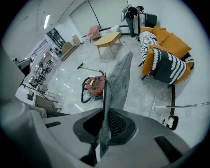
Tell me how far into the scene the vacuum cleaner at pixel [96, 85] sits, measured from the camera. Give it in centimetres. 49.3 centimetres
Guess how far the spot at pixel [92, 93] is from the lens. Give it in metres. 0.543 metres
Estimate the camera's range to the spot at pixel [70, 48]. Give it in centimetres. 320.8 centimetres
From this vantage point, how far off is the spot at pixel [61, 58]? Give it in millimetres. 3018 millimetres
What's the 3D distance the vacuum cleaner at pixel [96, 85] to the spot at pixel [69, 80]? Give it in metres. 1.459 metres
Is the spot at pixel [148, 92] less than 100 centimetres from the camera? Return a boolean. True
